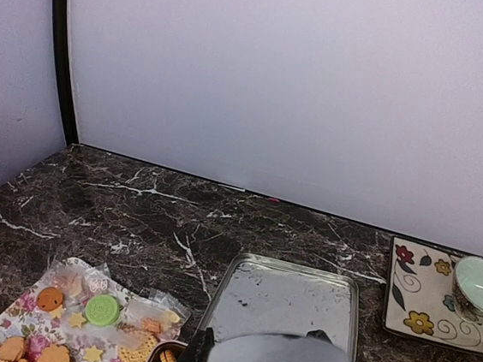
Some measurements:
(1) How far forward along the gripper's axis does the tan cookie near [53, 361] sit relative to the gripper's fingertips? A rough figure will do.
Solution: Roughly 6 cm
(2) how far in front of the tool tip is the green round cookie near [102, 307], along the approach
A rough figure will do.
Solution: Roughly 16 cm
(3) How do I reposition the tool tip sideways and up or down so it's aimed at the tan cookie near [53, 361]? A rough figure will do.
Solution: Left by 22 cm; down by 17 cm
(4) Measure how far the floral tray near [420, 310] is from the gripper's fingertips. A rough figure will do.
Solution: Roughly 37 cm
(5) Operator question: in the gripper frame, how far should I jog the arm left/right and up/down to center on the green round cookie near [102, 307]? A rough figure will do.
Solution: Left by 20 cm; down by 17 cm
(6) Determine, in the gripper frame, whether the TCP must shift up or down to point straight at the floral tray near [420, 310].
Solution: Down
